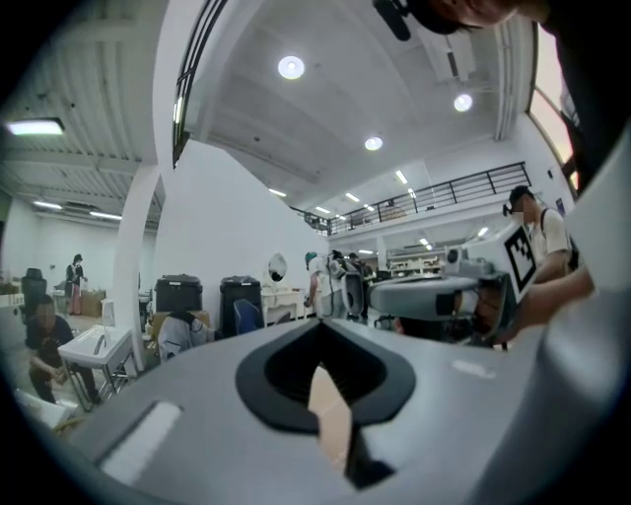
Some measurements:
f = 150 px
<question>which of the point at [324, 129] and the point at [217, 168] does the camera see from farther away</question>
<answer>the point at [324, 129]</answer>
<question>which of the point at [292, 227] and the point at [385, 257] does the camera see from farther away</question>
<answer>the point at [385, 257]</answer>
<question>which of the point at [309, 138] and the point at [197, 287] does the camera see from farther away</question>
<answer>the point at [309, 138]</answer>
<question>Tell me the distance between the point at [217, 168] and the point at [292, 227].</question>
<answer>209 centimeters</answer>
